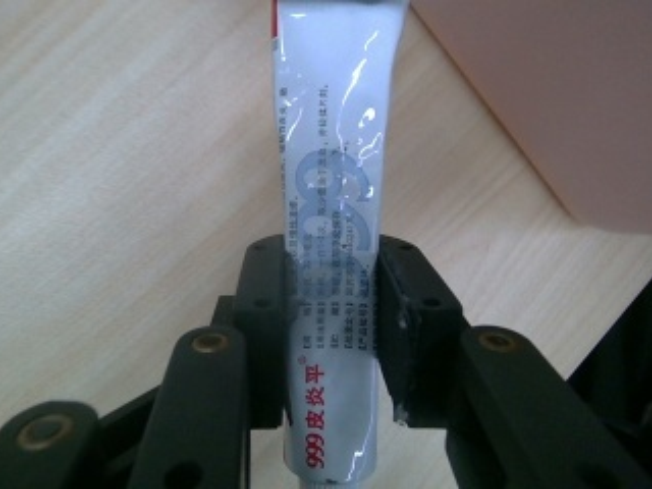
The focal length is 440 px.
the white ointment tube at (331, 219) depth value = 9.3 cm
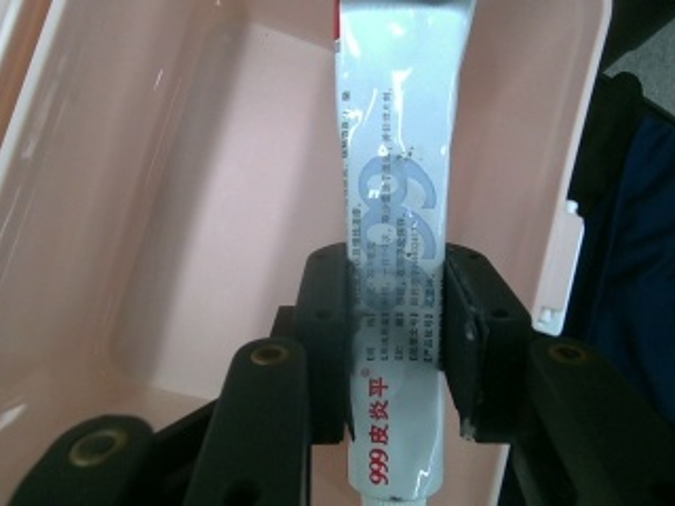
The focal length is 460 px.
the tube at (393, 222) depth value = 9.4 cm
